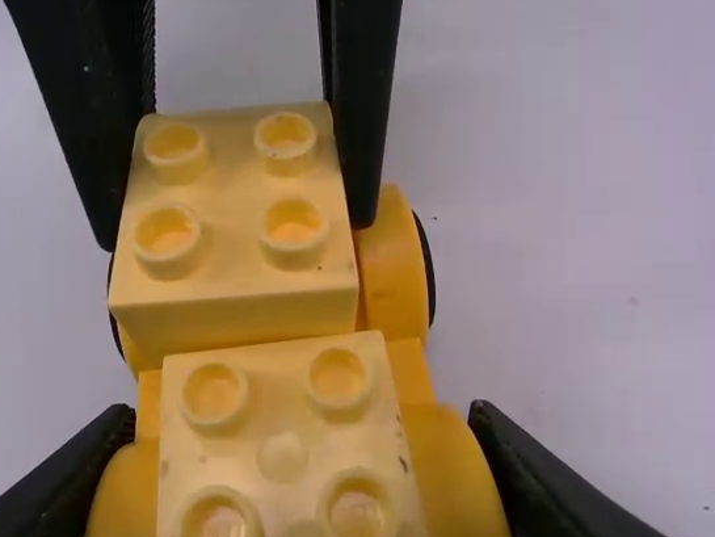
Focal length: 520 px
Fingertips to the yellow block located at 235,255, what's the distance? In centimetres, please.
roughly 4.4 cm
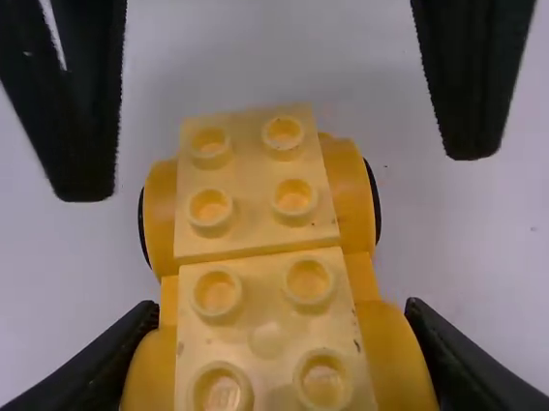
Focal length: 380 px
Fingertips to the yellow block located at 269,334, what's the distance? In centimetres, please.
roughly 3.2 cm
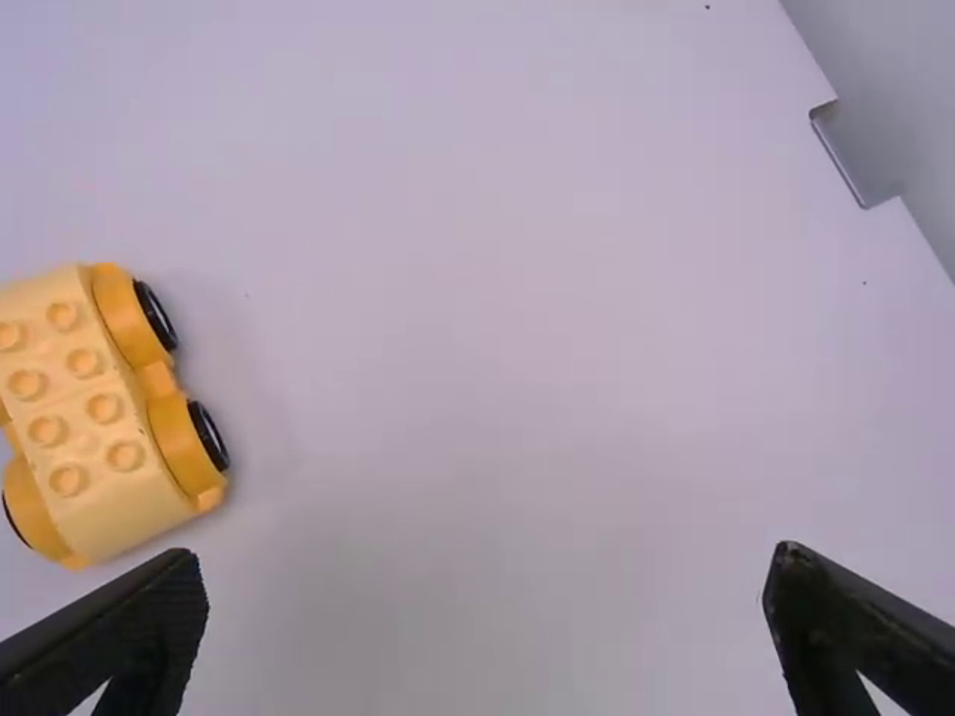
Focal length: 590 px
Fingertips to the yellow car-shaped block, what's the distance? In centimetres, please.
roughly 13.4 cm
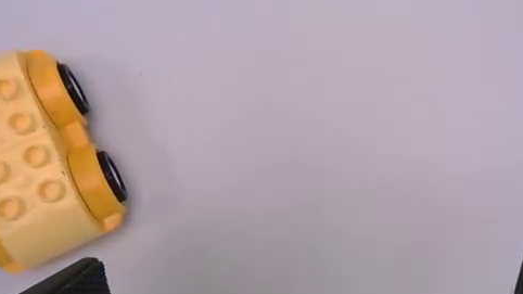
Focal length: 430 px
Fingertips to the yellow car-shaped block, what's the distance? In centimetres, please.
roughly 13.4 cm
